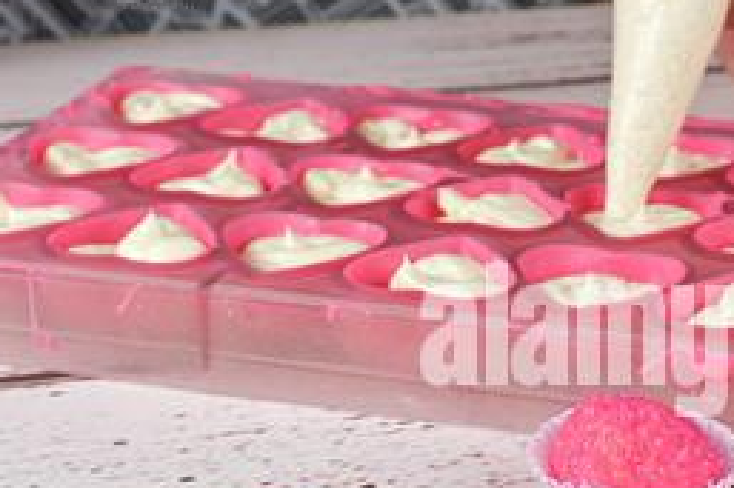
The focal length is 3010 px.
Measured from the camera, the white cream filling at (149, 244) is 593 millimeters away.
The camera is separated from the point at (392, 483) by 548 millimeters.
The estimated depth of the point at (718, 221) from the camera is 624 millimeters.
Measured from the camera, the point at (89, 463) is 551 millimeters away.
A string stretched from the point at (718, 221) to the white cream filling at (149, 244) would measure 118 millimeters.
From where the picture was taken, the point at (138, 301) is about 579 millimeters away.
